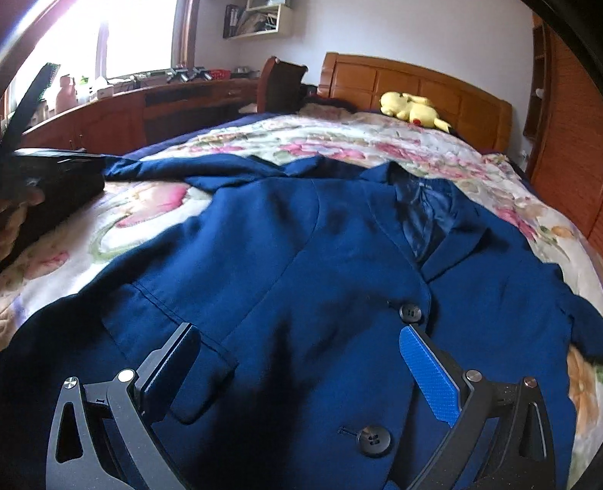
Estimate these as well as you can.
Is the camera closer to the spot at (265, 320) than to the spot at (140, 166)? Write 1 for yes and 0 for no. 1
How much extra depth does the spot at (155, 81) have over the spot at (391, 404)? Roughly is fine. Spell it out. ninety-three centimetres
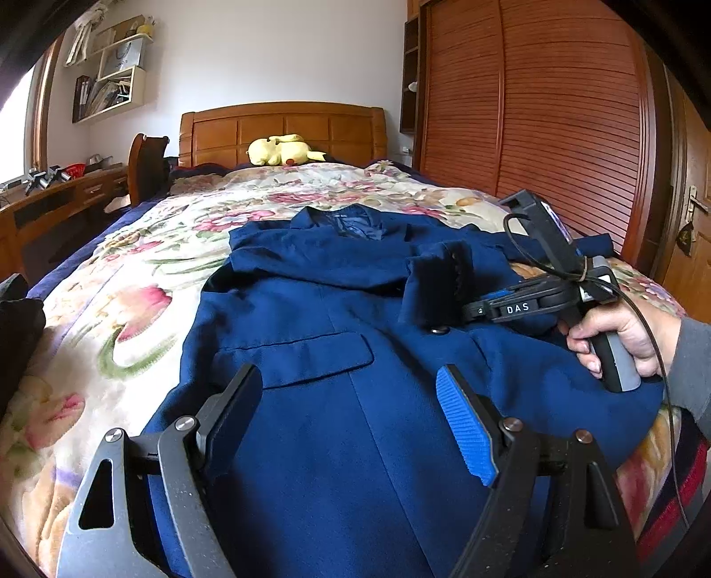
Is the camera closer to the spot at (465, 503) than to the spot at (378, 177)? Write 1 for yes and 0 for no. 1
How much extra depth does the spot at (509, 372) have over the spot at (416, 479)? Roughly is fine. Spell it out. six centimetres
